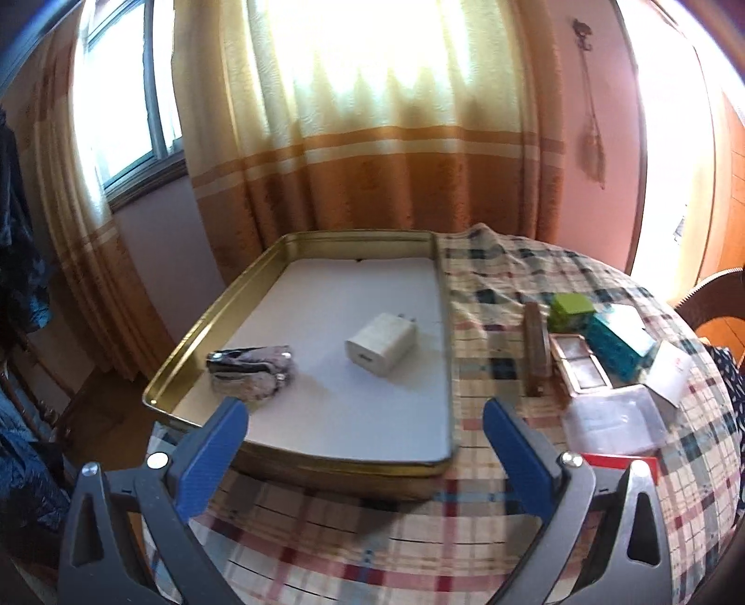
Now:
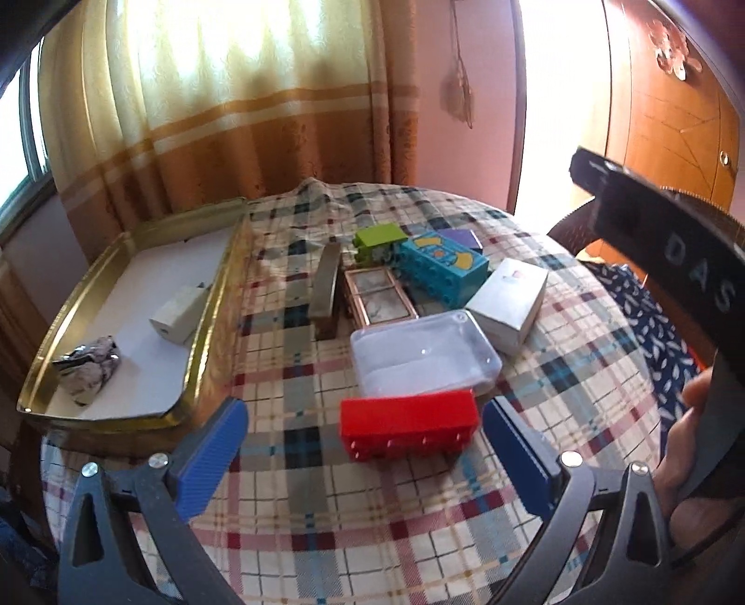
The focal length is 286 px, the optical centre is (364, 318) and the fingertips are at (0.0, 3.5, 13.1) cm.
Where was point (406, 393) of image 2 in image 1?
[613, 452]
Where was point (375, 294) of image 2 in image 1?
[577, 360]
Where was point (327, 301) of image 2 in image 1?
[543, 362]
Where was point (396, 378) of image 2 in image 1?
[606, 440]
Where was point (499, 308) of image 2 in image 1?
[666, 388]
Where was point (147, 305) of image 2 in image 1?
[321, 321]
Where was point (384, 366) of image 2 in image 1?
[595, 429]
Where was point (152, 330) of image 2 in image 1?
[342, 351]
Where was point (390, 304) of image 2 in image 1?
[590, 372]
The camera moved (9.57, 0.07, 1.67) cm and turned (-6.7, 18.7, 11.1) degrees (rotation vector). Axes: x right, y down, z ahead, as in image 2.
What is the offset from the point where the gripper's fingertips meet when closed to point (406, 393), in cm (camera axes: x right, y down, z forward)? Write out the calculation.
In image 1: (613, 452)
Lens distortion: too large to triangulate
Depth ≈ 13.8 cm
Right of the camera = (x - centre x) · depth / focal length = (406 - 364) · 13.8 / 286 = 2.0 cm
Down from the camera = (y - centre y) · depth / focal length = (393 - 318) · 13.8 / 286 = 3.6 cm
From the fingertips = (right, down, depth) - fingertips = (2.0, 3.6, 13.8) - (0.0, 3.5, 13.1) = (2.0, 0.1, 0.7) cm
Would the fingertips close on that exact spot? maybe
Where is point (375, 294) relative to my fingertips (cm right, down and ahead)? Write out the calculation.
In image 1: (577, 360)
Lens distortion: too large to triangulate
Depth ≈ 20.6 cm
Right of the camera = (x - centre x) · depth / focal length = (375 - 364) · 20.6 / 286 = 0.8 cm
Down from the camera = (y - centre y) · depth / focal length = (294 - 318) · 20.6 / 286 = -1.7 cm
From the fingertips = (right, down, depth) - fingertips = (0.8, -1.7, 20.6) - (0.0, 3.5, 13.1) = (0.8, -5.2, 7.5) cm
Would the fingertips close on that exact spot? no
